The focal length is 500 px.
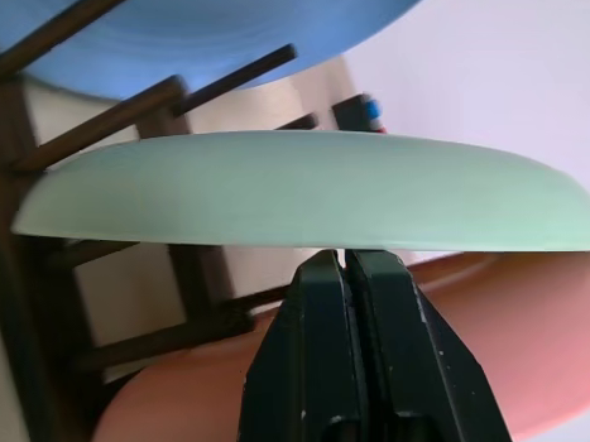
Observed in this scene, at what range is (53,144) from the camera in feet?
0.53

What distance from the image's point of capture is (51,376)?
160 mm

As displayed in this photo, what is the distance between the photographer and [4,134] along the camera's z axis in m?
0.17

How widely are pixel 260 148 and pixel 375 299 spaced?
4.2 centimetres

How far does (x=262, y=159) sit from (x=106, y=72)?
0.14m

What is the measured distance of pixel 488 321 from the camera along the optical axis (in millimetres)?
107

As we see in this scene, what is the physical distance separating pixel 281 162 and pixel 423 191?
0.03 m

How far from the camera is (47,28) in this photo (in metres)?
0.16

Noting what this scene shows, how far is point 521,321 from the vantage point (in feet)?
0.35

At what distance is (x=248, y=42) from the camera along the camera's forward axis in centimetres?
24.5

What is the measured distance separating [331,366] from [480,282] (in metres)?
0.07

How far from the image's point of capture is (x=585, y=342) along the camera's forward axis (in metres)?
0.11

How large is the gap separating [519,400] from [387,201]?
0.155 feet

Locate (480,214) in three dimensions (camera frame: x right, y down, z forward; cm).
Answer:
(3.7, -0.1, 9.8)

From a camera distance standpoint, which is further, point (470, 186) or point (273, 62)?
point (273, 62)

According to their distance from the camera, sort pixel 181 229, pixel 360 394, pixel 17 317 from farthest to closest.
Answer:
pixel 17 317 → pixel 181 229 → pixel 360 394

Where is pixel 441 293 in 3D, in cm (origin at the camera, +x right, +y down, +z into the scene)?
(3.5, 1.7, 11.8)

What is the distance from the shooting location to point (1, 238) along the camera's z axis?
16.1 centimetres

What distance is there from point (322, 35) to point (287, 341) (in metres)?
0.22

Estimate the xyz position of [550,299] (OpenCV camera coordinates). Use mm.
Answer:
(57, 18, 111)

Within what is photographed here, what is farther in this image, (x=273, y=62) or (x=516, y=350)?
(x=273, y=62)

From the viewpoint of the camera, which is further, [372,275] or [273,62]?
[273,62]

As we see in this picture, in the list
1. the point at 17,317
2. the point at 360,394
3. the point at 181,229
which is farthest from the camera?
the point at 17,317
